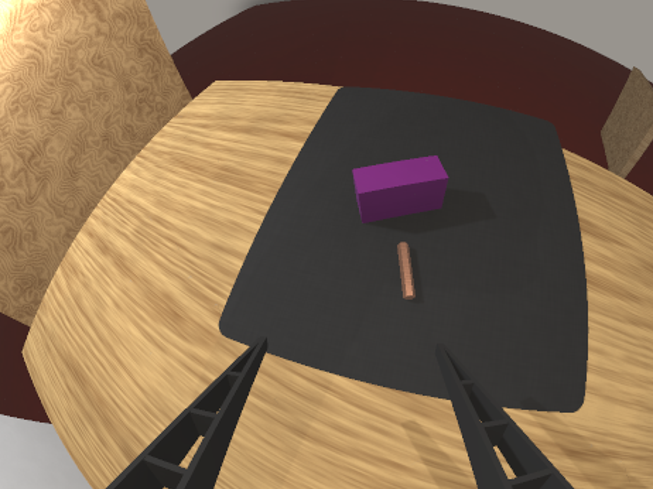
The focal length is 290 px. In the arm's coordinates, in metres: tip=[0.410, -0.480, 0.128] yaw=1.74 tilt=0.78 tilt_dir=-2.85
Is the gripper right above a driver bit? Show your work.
Driver bit: at (406, 272)
Going straight down, the gripper lands at: (361, 362)
Gap right in the image ~ 0.030 m
Gap up in the image ~ 0.061 m
Image right, in the arm's axes = (cos(yaw), sin(yaw)) = (cos(1.74), sin(1.74)) = (-0.168, 0.986)
Image up, in the arm's axes = (-sin(yaw), cos(yaw)) = (-0.986, -0.168)
Move = gap right * image right + gap up * image up = 0.030 * (-0.168, 0.986) + 0.061 * (-0.986, -0.168) = (-0.065, 0.019) m
Target = tip + move = (0.410, -0.480) + (-0.065, 0.019) = (0.345, -0.461) m
Length of the move = sqrt((-0.065)**2 + 0.019**2) = 0.068 m
Lined up (within 0.02 m)? 0.068 >= 0.02, so no
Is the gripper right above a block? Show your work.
Block: at (400, 188)
Going straight down, the gripper lands at: (361, 362)
Gap right in the image ~ 0.026 m
Gap up in the image ~ 0.112 m
Image right, in the arm's axes = (cos(yaw), sin(yaw)) = (cos(1.74), sin(1.74)) = (-0.168, 0.986)
Image up, in the arm's axes = (-sin(yaw), cos(yaw)) = (-0.986, -0.168)
Move = gap right * image right + gap up * image up = 0.026 * (-0.168, 0.986) + 0.112 * (-0.986, -0.168) = (-0.115, 0.007) m
Target = tip + move = (0.410, -0.480) + (-0.115, 0.007) = (0.295, -0.473) m
Length of the move = sqrt((-0.115)**2 + 0.007**2) = 0.115 m
Lined up (within 0.02 m)? 0.115 >= 0.02, so no
